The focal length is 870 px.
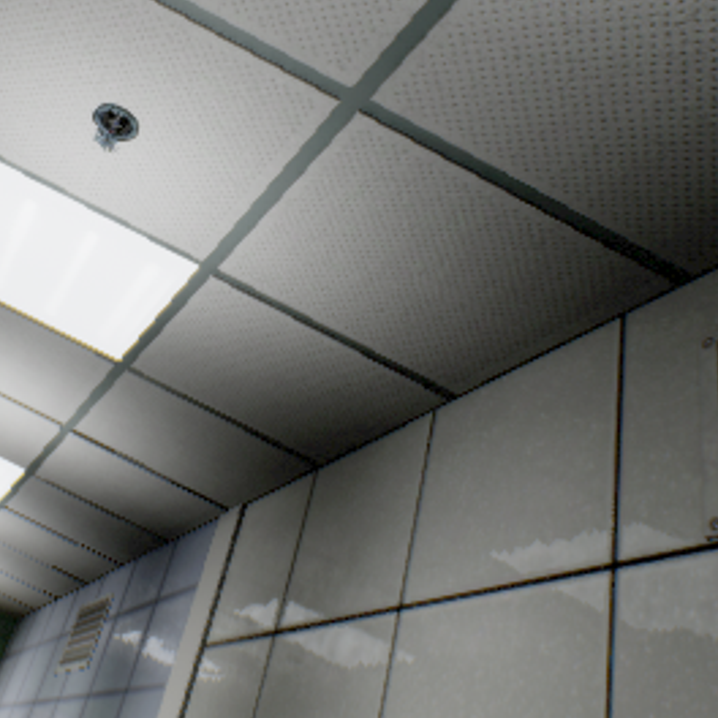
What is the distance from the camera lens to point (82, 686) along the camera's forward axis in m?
6.03

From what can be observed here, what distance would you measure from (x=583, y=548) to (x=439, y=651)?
0.59 m

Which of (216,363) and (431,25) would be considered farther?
(216,363)

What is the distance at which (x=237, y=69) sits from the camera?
2102 mm

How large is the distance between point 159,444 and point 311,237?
2.07 meters

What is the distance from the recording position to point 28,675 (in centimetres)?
777

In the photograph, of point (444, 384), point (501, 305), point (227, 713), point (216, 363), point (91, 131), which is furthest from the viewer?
point (227, 713)

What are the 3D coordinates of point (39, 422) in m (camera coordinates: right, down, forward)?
(-1.70, 0.34, 4.56)

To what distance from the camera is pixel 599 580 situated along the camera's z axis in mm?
2363

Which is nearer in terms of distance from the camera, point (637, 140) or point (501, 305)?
point (637, 140)

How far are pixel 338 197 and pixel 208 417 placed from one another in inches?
69.2

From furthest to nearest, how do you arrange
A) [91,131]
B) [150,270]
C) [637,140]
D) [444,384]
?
[444,384] > [150,270] > [91,131] > [637,140]

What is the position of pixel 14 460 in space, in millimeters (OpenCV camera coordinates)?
(-2089, 621, 5208)

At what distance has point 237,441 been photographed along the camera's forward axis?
408 cm

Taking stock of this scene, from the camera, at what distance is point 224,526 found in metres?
4.82

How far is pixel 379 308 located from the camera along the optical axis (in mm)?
2899

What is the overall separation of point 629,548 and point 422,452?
3.64 ft

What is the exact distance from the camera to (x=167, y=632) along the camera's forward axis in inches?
196

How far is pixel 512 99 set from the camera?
2.04 metres

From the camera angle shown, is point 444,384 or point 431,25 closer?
point 431,25

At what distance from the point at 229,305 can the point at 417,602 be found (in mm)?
1090

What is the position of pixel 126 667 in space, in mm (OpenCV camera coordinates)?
(-1390, 1746, 5359)

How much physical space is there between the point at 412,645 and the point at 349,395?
0.89 m
